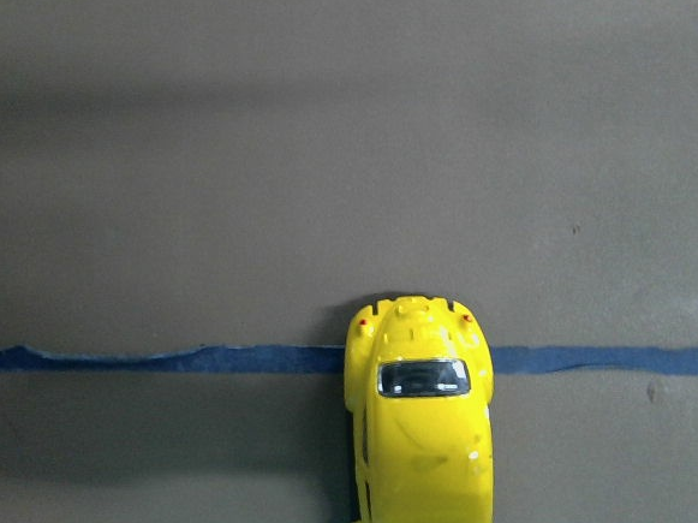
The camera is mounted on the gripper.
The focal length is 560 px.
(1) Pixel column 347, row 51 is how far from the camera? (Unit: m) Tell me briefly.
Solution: The distance between the lens and pixel column 347, row 51 is 0.187 meters.
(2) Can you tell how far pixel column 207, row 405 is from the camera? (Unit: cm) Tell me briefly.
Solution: In camera coordinates, pixel column 207, row 405 has a depth of 19.2 centimeters.
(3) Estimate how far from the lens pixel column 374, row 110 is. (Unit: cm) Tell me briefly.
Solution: The range from the camera to pixel column 374, row 110 is 18.8 centimeters.
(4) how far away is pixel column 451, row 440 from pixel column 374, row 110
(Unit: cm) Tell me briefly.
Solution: Going straight from pixel column 374, row 110 to pixel column 451, row 440 covers 10.8 centimeters.
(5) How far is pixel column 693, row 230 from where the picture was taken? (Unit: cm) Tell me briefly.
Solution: The camera sees pixel column 693, row 230 at a depth of 19.0 centimeters.
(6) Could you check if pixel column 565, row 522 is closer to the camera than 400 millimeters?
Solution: yes
